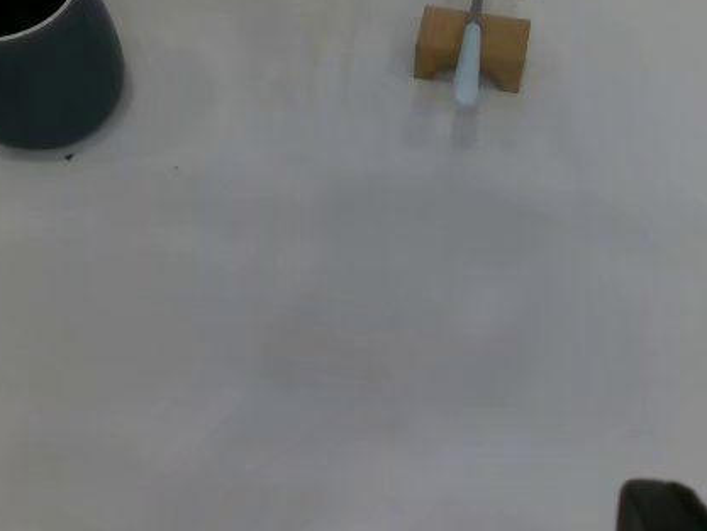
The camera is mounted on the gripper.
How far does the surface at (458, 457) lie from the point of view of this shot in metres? 0.474
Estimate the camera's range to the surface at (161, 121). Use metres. 0.561
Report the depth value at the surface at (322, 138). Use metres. 0.557
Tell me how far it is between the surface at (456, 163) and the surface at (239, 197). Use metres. 0.117
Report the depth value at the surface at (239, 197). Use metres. 0.539
